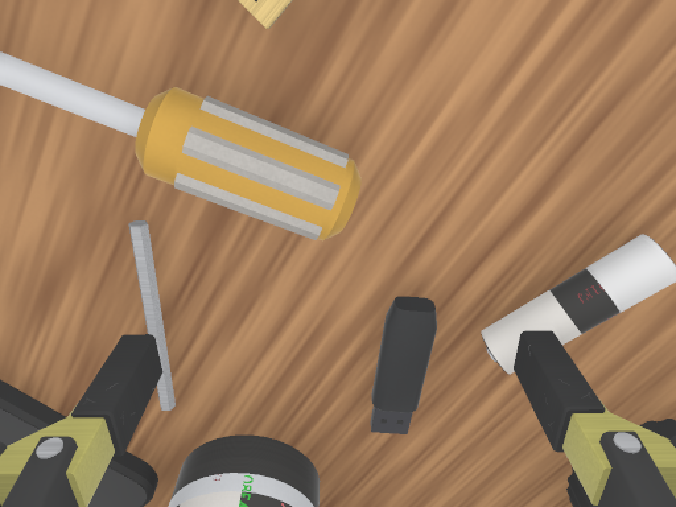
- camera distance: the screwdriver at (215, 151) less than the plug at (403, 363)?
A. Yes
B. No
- A.
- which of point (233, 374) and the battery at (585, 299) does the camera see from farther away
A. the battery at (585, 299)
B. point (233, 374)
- B.
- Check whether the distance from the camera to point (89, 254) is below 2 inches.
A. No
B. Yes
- A.
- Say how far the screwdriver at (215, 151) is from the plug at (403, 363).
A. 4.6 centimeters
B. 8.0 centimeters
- B.
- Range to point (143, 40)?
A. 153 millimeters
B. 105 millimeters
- B.
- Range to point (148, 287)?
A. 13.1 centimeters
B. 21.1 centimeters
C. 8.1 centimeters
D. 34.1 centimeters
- A.
